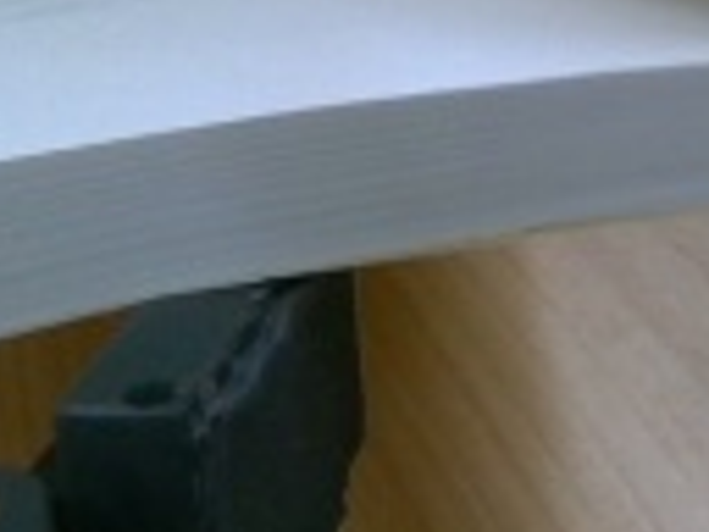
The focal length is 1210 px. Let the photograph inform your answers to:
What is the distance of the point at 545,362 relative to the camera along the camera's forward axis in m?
0.174

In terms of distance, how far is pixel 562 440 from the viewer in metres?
0.166

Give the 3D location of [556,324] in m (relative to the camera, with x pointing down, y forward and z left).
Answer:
(0.009, 0.179, -0.030)

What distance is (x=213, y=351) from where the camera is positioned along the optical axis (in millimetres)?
73

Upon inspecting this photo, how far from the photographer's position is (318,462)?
8.6 centimetres

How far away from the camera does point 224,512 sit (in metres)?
0.069

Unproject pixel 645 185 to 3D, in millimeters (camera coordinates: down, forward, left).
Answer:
(-6, 91, -23)

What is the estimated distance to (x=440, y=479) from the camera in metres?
0.164

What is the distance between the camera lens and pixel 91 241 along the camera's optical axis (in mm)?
87

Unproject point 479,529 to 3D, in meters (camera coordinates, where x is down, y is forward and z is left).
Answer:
(0.034, 0.159, -0.017)

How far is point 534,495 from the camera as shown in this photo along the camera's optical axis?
0.161 meters

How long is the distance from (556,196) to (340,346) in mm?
20

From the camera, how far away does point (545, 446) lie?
16.5 cm
